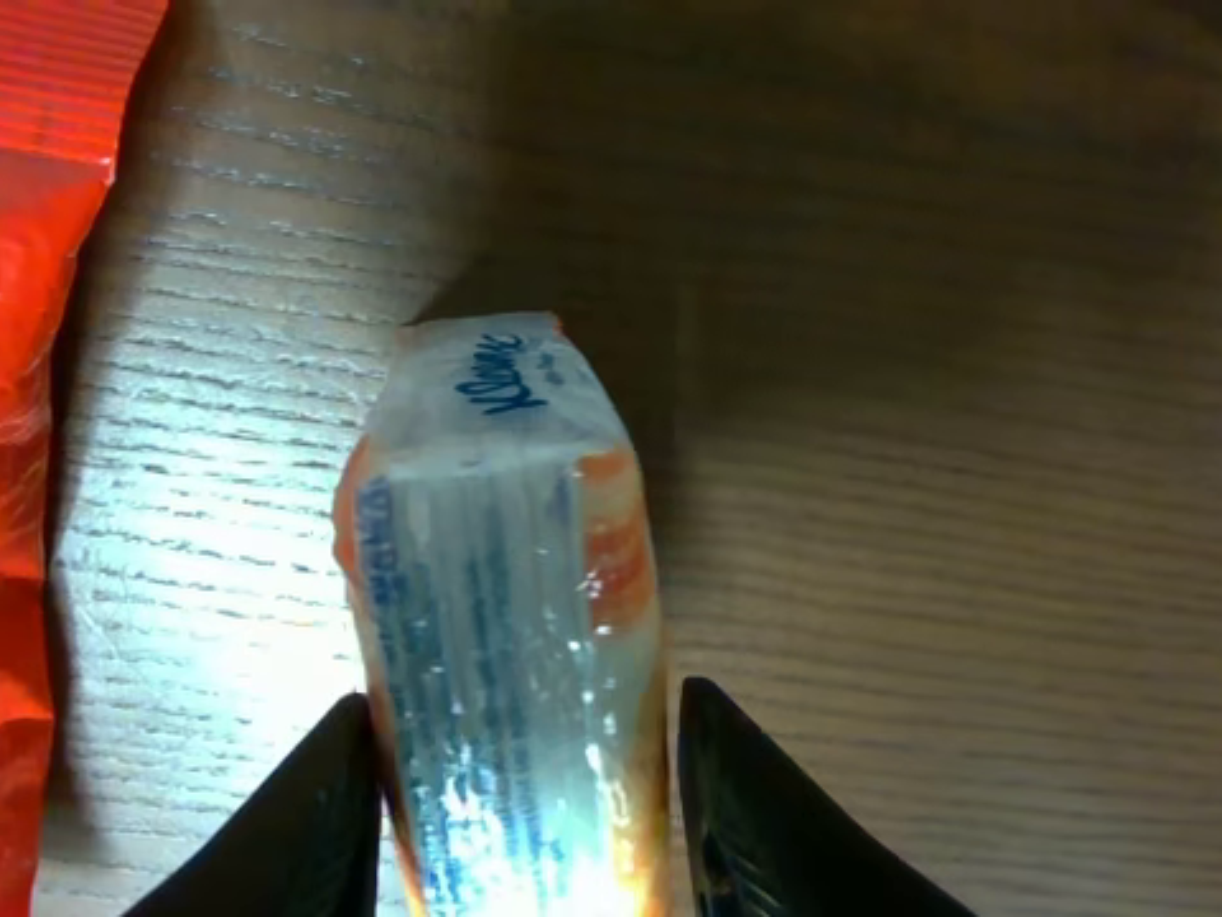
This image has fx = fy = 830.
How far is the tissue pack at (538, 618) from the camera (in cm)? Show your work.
Actual span: about 2.9 cm
Opposite edges: (361, 636), (657, 607)
Span in the image = sqrt((657 - 361)^2 + (636 - 607)^2) = 297 px
Depth = focal length * actual span / span in the image = 830 * 2.9 / 297 = 8.1 cm
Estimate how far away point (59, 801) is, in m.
0.144
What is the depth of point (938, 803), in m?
0.155
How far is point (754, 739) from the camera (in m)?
0.078
